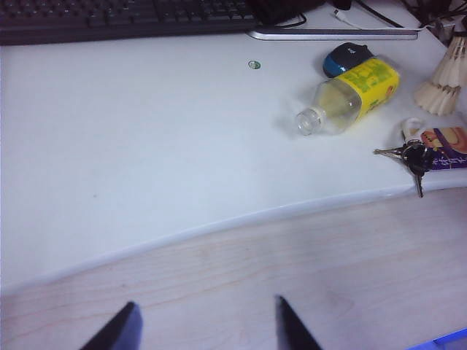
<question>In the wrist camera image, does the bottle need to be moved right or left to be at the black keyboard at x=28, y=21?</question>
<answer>left</answer>
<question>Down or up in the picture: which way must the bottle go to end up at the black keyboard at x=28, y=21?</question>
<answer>up</answer>
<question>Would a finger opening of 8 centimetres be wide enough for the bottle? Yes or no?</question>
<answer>yes</answer>
